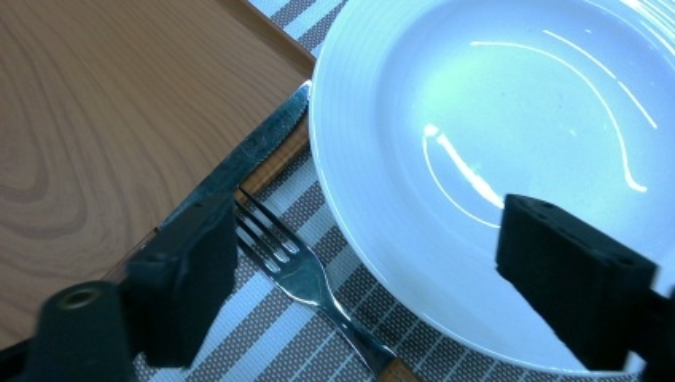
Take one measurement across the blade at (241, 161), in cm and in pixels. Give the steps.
Real size ~ 1.5 cm
Edges: (231, 151), (251, 172)
Apparent size = sqrt((251 - 231)**2 + (172 - 151)**2) = 29 px
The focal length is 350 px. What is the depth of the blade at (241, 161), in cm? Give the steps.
Depth = focal length * real size / apparent size = 350 * 1.5 / 29 = 18.1 cm
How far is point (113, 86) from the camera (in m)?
0.186
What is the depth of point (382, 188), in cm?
15.1
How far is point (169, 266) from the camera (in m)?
0.064
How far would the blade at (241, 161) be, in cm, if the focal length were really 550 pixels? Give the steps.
Depth = focal length * real size / apparent size = 550 * 1.5 / 29 = 28.4 cm
